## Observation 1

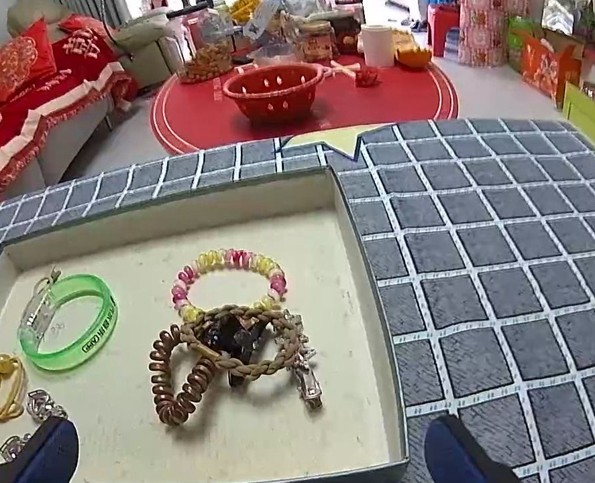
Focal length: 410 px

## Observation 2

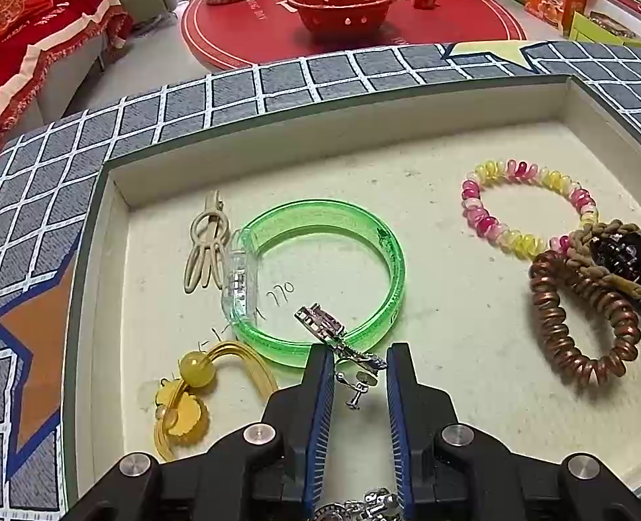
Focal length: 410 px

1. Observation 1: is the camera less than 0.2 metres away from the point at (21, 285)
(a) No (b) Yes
a
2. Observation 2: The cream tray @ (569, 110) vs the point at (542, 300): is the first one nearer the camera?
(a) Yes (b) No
b
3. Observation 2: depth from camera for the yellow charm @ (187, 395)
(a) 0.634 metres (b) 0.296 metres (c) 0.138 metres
c
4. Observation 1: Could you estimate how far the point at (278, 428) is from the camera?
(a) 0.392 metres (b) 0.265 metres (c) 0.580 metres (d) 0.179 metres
d
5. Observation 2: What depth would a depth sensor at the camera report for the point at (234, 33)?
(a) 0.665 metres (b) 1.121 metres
a
